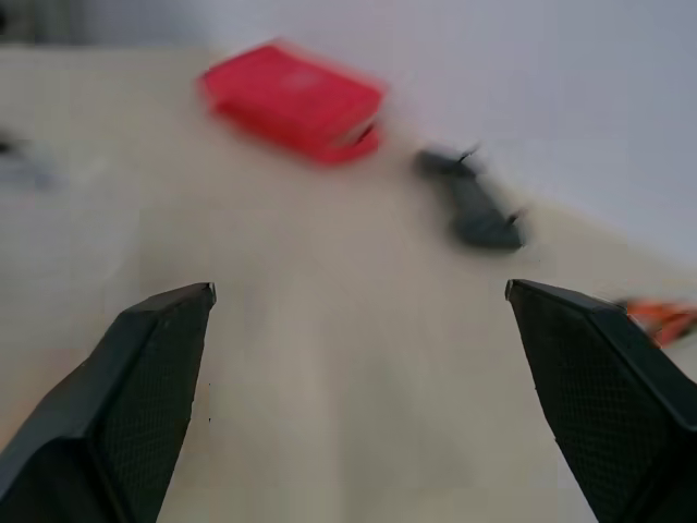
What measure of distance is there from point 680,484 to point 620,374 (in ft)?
0.050

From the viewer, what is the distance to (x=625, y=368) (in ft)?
0.206

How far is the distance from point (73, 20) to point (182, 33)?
0.980ft

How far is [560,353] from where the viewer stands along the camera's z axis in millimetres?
79

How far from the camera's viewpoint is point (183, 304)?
0.081 metres

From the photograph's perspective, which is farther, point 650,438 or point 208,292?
point 208,292

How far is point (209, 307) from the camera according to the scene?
100 millimetres

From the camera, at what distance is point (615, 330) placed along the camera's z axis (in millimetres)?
69

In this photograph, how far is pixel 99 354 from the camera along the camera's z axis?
65 millimetres

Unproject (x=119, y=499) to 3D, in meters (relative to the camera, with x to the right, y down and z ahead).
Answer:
(-0.031, 0.033, 0.059)

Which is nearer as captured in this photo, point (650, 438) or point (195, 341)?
point (650, 438)

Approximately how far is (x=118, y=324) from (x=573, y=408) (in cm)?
8.0

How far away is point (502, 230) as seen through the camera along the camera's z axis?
17.64 inches

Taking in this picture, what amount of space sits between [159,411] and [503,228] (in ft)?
1.420

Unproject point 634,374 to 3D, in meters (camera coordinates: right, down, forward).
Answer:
(0.042, 0.016, 0.061)

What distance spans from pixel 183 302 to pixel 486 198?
0.462 metres

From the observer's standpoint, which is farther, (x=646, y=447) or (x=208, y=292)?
(x=208, y=292)

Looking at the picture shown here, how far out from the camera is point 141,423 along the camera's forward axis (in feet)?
0.210

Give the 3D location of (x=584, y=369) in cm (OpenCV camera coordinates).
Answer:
(4.1, 1.8, 7.2)

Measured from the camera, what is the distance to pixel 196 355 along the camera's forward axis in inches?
3.49

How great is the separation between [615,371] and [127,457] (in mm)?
73
